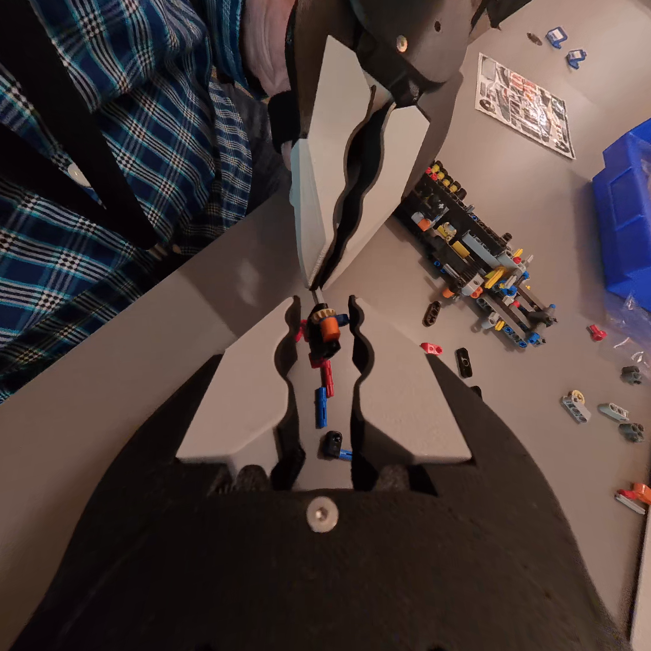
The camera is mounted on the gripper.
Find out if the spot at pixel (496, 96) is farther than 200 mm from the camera Yes
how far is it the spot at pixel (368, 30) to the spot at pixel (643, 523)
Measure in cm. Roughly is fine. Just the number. 37
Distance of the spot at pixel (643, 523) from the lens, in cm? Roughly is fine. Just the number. 21
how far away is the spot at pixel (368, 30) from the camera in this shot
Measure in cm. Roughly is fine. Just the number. 12
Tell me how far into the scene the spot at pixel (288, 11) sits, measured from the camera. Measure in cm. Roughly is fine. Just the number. 14
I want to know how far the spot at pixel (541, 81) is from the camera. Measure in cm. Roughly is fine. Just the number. 44
